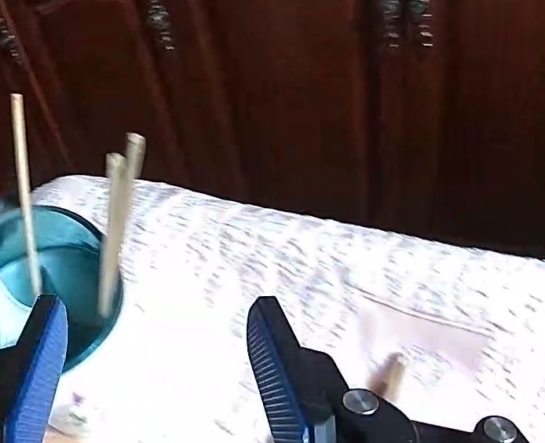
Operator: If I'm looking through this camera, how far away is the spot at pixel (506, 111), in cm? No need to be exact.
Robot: 71 cm.
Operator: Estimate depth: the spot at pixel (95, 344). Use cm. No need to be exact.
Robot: 26 cm.
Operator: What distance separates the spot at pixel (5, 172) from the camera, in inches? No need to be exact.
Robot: 51 in.
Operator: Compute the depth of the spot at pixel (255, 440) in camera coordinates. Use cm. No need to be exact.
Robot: 32 cm.
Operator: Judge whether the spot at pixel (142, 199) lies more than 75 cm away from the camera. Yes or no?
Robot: No.
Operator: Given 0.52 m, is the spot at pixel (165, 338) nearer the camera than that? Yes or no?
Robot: Yes.
